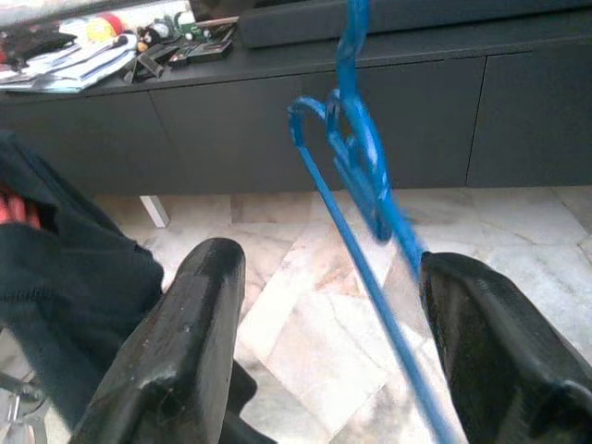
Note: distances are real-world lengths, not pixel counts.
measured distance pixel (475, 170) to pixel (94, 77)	100.1 centimeters
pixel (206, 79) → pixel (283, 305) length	62.7 centimeters
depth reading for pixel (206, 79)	87.9 centimeters
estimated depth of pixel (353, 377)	86.8 centimeters
